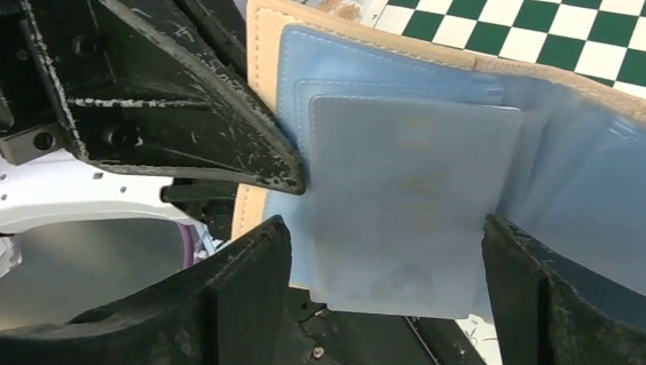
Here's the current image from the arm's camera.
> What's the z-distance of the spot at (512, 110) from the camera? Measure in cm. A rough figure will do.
approximately 12 cm
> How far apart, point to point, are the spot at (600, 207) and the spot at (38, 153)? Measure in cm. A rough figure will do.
approximately 17 cm
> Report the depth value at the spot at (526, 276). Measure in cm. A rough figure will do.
approximately 10 cm
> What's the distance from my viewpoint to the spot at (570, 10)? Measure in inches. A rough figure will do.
approximately 18 in
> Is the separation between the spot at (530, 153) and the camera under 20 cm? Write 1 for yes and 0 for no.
1
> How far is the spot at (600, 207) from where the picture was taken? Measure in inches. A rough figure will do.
approximately 5 in
